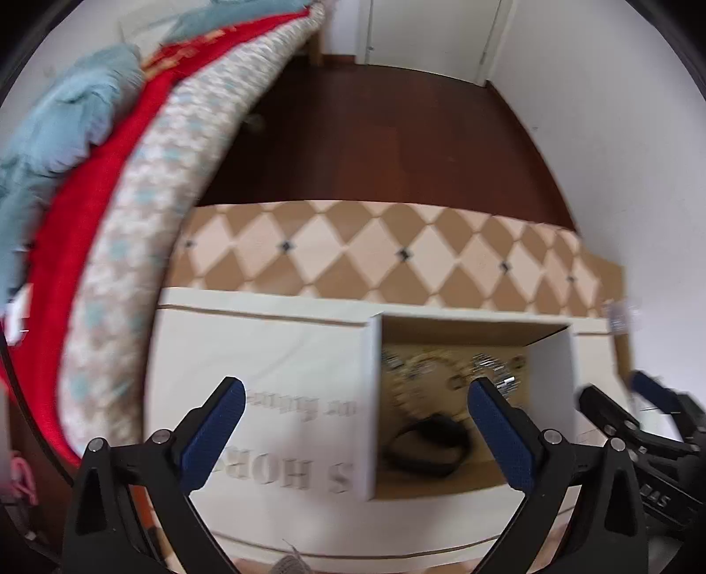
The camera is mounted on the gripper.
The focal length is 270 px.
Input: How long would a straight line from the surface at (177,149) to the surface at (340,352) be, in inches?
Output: I'd say 16.2 in.
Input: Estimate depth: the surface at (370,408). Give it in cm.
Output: The camera is 15.3 cm from the surface at (370,408).
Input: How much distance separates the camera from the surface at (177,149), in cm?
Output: 32.3 cm, roughly.
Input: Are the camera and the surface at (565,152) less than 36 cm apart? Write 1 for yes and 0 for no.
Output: 0
